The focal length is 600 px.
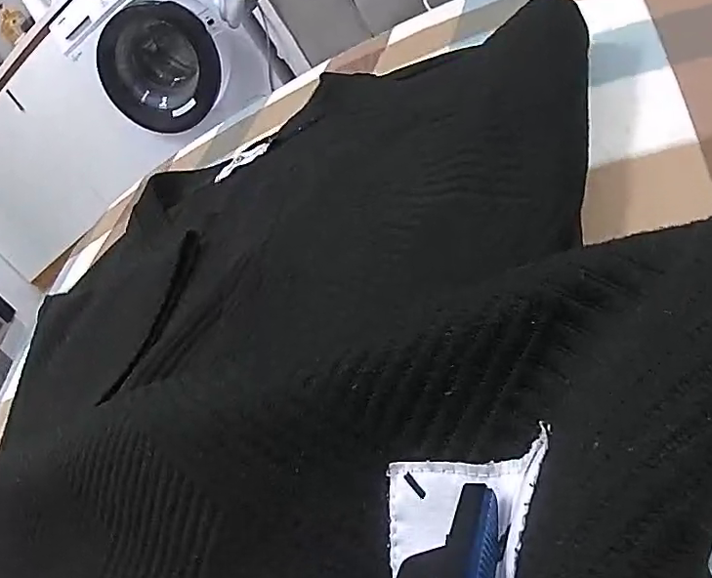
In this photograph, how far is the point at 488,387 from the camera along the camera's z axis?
13.9 cm

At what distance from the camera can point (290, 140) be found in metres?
0.367

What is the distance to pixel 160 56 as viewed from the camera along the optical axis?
1702 millimetres

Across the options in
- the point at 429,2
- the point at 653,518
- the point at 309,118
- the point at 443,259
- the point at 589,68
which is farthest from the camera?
the point at 429,2

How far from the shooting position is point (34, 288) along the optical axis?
8.094 feet

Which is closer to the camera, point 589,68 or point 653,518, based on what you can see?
point 653,518

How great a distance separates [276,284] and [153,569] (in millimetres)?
120

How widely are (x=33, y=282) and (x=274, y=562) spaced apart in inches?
107.71

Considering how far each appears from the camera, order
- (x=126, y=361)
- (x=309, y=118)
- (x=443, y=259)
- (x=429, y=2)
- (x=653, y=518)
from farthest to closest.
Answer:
(x=429, y=2) → (x=309, y=118) → (x=126, y=361) → (x=443, y=259) → (x=653, y=518)

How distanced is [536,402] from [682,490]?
4.3cm

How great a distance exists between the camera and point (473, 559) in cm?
9.2

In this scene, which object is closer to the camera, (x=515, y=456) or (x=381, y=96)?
(x=515, y=456)

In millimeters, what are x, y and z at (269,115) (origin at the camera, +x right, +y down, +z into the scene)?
(-78, -142, 481)

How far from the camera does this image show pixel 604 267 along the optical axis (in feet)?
0.461

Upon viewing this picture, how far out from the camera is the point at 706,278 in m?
0.121

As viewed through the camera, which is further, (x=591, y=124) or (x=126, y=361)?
(x=126, y=361)

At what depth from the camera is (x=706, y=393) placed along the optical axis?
0.102 m

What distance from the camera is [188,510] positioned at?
172mm

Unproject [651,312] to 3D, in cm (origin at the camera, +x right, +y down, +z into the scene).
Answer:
(6.7, 0.5, 12.5)

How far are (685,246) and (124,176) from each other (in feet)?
6.985

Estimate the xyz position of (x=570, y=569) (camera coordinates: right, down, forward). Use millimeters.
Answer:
(37, 52, 95)

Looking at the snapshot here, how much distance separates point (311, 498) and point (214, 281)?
152 millimetres

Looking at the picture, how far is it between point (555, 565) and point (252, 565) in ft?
0.310
